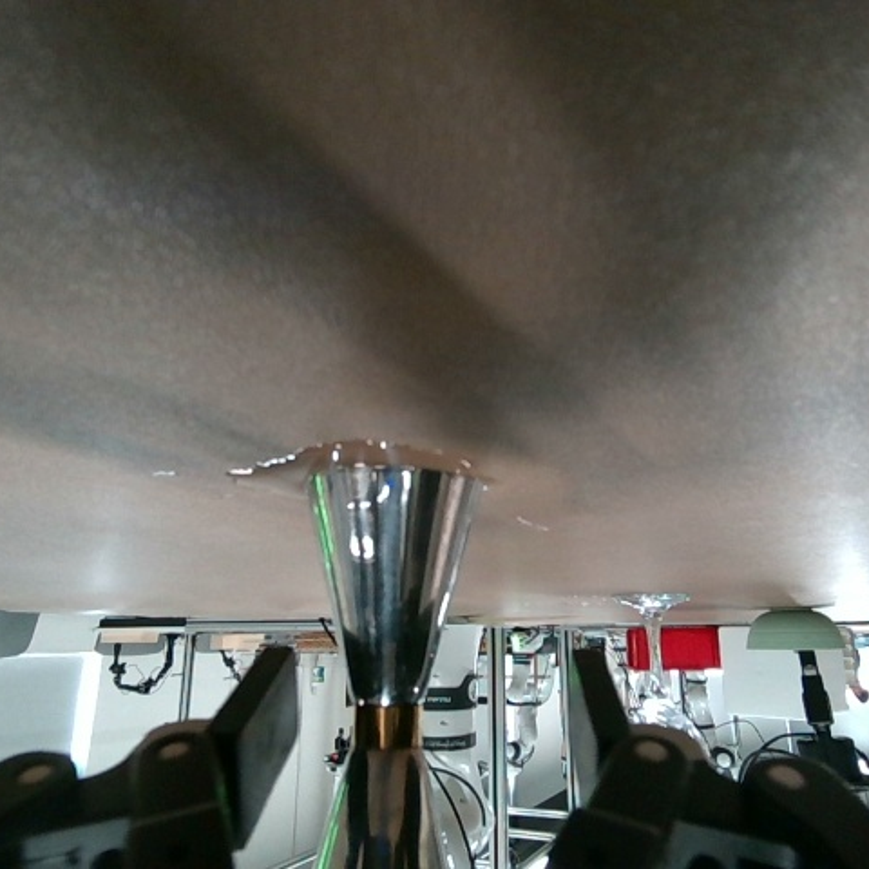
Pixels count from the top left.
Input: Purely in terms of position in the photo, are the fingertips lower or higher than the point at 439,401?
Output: lower
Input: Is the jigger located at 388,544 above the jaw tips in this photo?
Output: yes
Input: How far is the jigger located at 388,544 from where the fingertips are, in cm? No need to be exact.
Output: 5 cm
